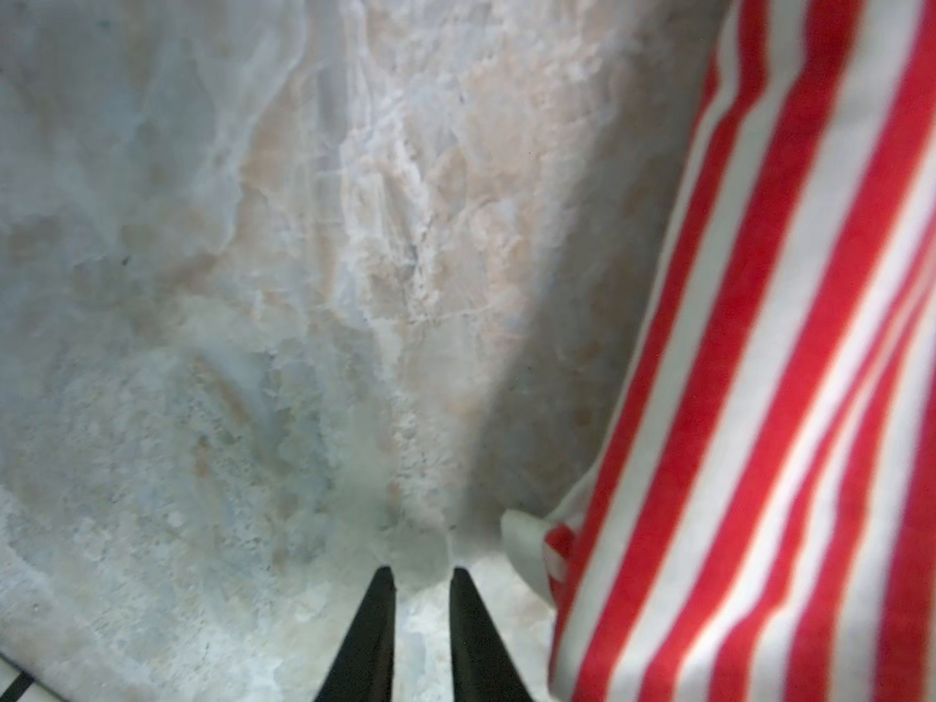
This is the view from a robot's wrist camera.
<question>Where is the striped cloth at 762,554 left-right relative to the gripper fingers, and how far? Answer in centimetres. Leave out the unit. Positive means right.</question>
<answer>+5.0</answer>
